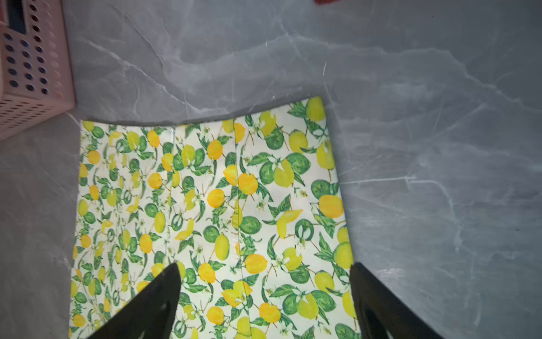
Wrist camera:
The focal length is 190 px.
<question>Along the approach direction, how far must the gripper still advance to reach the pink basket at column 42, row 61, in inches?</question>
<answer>About 10.2 in, forward only.</answer>
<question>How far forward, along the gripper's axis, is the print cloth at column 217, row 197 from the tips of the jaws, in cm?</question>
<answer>Estimated 12.0 cm.</answer>
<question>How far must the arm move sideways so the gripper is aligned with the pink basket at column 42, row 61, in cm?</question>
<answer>32.7 cm left.</answer>
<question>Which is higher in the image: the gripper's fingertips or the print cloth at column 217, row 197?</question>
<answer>The print cloth at column 217, row 197 is higher in the image.</answer>
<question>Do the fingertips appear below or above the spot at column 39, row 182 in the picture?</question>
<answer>The fingertips appear below the spot at column 39, row 182 in the picture.</answer>
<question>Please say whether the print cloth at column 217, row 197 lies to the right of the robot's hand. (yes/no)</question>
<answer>No</answer>
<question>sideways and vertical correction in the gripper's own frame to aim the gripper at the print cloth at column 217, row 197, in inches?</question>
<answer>The gripper should go 2.1 in left and 1.7 in down.</answer>
